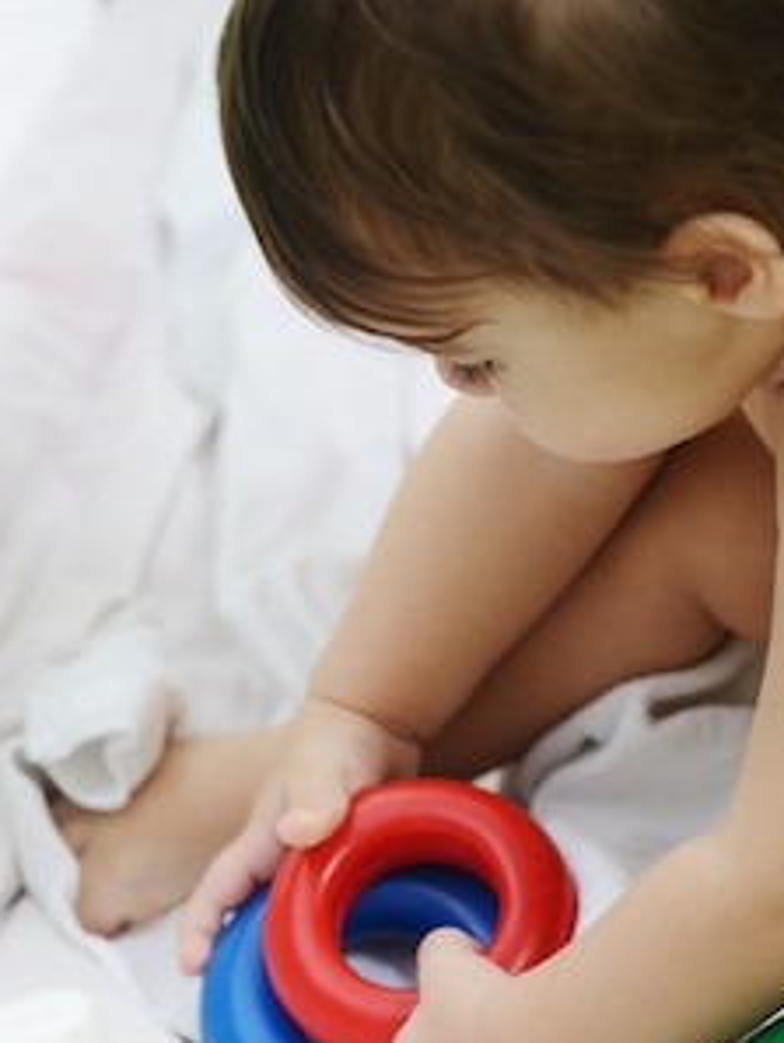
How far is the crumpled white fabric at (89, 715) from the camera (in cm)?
110.5
